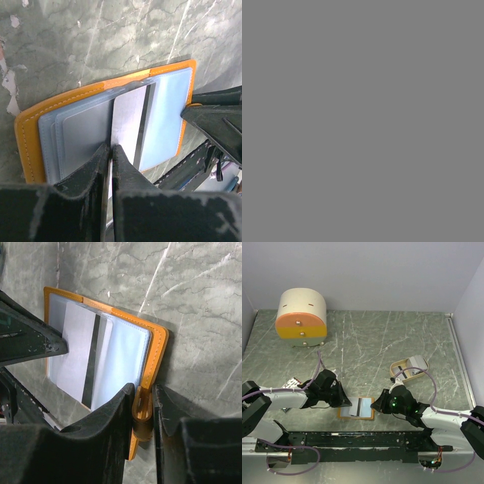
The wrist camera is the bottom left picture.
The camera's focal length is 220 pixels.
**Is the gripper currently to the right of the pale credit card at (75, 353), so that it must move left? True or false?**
true

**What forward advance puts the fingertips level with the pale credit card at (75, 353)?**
~0.052 metres

